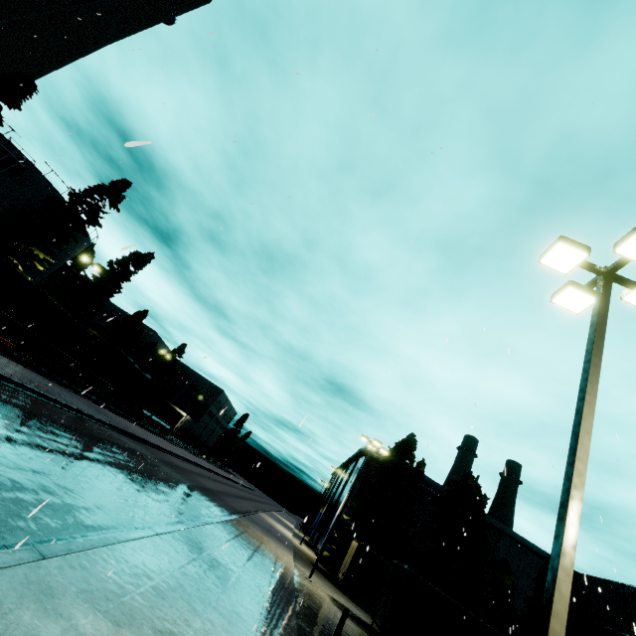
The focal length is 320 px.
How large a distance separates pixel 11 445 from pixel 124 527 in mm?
4021

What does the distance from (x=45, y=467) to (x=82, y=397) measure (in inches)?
927

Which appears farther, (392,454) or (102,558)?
(392,454)

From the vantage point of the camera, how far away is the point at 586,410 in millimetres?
5086

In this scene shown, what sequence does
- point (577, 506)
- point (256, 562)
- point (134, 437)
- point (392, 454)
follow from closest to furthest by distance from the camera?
point (577, 506) < point (256, 562) < point (134, 437) < point (392, 454)

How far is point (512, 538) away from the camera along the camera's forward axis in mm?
42500

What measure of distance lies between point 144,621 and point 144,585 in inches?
47.6

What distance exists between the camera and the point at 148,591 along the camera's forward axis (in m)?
6.32

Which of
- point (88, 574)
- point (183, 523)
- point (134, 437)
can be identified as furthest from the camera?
point (134, 437)

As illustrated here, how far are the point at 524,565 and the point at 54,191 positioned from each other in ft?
235

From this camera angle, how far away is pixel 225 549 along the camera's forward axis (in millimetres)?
13188

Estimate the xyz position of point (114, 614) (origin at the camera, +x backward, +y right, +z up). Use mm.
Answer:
(-5051, -3228, -4711)

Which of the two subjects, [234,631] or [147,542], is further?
[147,542]

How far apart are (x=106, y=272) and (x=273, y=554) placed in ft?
120

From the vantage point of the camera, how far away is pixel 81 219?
105 feet

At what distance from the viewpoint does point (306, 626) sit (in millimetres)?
11797

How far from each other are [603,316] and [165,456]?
35.4 m

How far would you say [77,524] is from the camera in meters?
7.56

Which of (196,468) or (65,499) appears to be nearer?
(65,499)

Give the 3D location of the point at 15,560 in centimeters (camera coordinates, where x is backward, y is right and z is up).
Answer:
(-464, -441, -354)

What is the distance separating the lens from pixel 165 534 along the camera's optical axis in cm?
1003

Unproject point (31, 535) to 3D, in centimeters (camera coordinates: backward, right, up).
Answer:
(-603, -543, -412)

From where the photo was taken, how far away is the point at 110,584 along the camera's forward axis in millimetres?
5699
